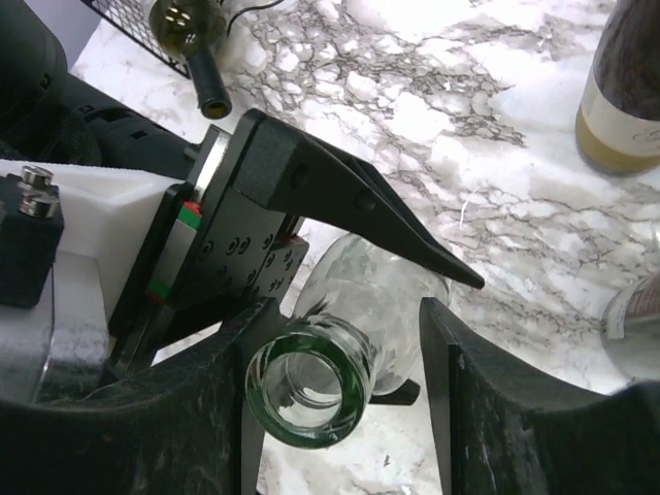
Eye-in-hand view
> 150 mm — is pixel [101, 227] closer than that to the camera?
yes
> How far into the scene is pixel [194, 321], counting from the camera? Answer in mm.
155 mm, roughly.
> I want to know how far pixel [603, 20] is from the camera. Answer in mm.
Pixel [603, 20] sits about 359 mm away.
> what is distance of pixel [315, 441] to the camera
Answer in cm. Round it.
Close to 11 cm.
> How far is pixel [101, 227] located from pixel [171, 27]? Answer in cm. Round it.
The distance is about 41 cm.
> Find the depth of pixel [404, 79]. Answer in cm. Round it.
Roughly 42 cm.
